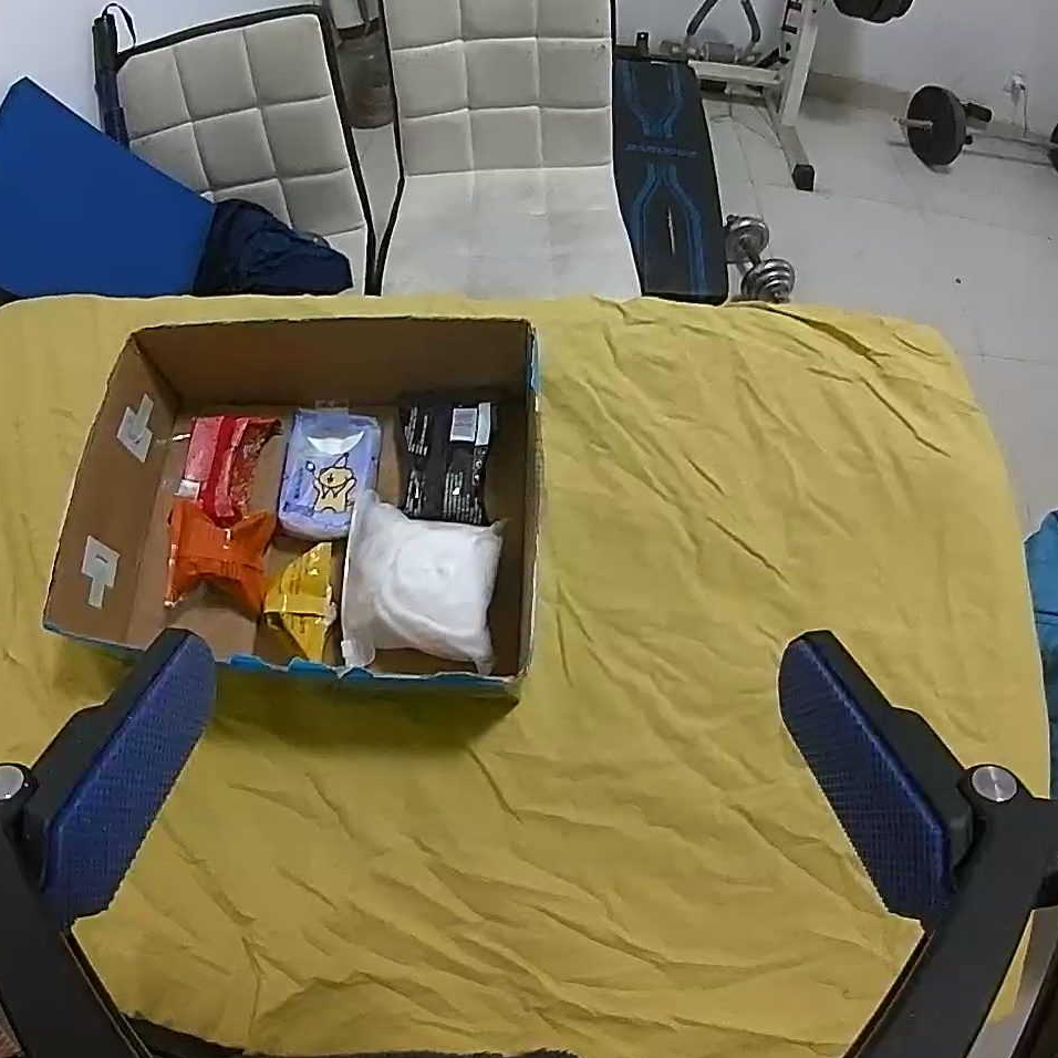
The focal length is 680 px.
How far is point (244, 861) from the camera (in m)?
0.40
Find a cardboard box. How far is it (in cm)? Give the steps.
Location: (250, 366)
Opposite edges: (286, 673), (303, 319)
Size in pixels = √((303 - 286)² + (673 - 319)²) = 354 px
Real size ≈ 26.9 cm
Depth = focal length · real size / size in pixels = 680 · 26.9 / 354 = 51.7 cm
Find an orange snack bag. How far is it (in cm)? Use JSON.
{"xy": [219, 557], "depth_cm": 46.7}
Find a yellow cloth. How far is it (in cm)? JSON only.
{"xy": [612, 867], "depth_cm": 39.5}
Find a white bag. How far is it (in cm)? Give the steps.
Location: (416, 581)
Opposite edges: (344, 579), (492, 591)
Size in pixels = √((492 - 344)² + (591 - 579)²) = 148 px
Real size ≈ 10.1 cm
Depth = focal length · real size / size in pixels = 680 · 10.1 / 148 = 46.4 cm
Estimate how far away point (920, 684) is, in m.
0.43
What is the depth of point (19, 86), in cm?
66.8
